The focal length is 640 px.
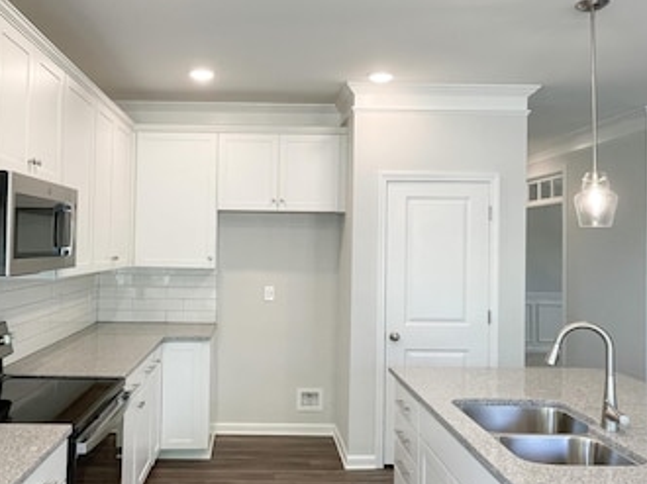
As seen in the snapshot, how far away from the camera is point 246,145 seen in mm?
4629

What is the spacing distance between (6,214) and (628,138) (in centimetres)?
496

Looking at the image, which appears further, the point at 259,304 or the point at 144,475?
the point at 259,304

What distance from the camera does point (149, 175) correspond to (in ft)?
14.9

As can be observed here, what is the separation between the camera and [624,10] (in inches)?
128

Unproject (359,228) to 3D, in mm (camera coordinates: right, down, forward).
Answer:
(228, -76, 4339)

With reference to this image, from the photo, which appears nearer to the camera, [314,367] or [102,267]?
[102,267]

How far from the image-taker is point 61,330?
3.82 m

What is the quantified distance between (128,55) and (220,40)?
646mm

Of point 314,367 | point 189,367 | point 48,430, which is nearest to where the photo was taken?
point 48,430

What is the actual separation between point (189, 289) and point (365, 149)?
1.68 m

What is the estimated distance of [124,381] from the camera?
2666 mm

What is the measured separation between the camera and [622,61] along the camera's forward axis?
4036 millimetres

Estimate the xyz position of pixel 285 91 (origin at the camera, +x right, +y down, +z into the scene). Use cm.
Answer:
(-28, -102, 456)

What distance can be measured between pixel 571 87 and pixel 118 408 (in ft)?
11.8

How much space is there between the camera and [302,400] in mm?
4945

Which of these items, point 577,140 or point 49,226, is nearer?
point 49,226

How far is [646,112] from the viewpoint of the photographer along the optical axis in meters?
5.22

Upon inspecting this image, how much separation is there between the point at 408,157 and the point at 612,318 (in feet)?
8.42

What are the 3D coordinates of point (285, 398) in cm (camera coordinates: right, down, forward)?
(-31, 125, 494)

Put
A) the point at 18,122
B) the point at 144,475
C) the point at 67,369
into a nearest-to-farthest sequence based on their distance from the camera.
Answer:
the point at 18,122 < the point at 67,369 < the point at 144,475

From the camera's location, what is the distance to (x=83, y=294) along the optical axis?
435 centimetres

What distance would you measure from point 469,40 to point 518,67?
634 mm
